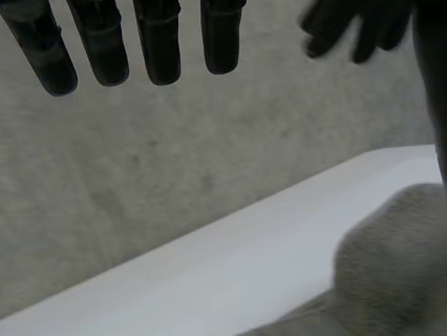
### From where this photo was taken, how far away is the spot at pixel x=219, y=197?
760 mm

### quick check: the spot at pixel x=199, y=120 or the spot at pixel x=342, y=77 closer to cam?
the spot at pixel x=199, y=120

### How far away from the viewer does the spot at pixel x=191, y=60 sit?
739 mm

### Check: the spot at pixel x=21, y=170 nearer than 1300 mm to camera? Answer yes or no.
yes

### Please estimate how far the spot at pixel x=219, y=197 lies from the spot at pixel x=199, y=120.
145 mm

